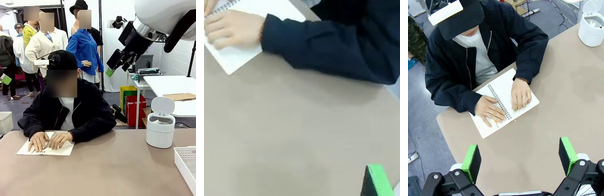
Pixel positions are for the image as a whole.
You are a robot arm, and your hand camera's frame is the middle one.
Question: Check whether the distance from the camera to the surface at (211, 86) exceeds 10 inches.
(a) No
(b) Yes
Answer: (b)

Question: Now determine: the surface at (215, 95) or the surface at (388, 192), which is farther from the camera?
(a) the surface at (215, 95)
(b) the surface at (388, 192)
Answer: (a)

Question: For this image, is the camera closer to the surface at (259, 63) or not, when compared with the surface at (390, 32)?
(a) Yes
(b) No
Answer: (b)

Question: How far does the surface at (391, 102) lie from the point of view of this shot?
(a) 44.1 inches
(b) 82.4 inches
(c) 153.9 inches
(d) 23.6 inches
Answer: (d)

Question: Based on this photo, what's the distance between the surface at (391, 102) and the surface at (388, 192)?
(a) 36.3 inches
(b) 64.9 inches
(c) 20.3 inches
(d) 11.4 inches
Answer: (c)

Question: how far apart the surface at (390, 32) and the surface at (259, 63)
(a) 10.7 inches
(b) 7.1 inches
(c) 16.1 inches
Answer: (a)

Question: In this photo, does the surface at (332, 134) lie less than 40 inches from the point the shot was taken from?
(a) Yes
(b) No
Answer: (a)

